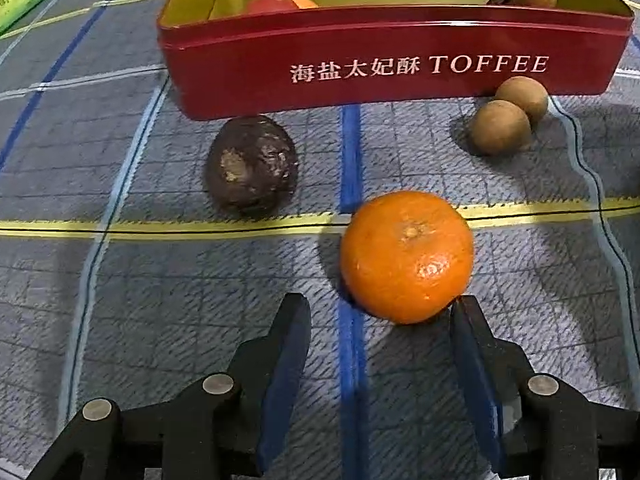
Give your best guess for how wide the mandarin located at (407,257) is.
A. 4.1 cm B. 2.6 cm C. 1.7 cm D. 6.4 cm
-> A.
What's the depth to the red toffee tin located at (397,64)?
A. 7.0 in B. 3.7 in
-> A.
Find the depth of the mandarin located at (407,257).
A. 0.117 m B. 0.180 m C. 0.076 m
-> A.
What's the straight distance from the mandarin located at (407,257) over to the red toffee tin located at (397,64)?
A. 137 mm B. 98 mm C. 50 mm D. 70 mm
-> B.
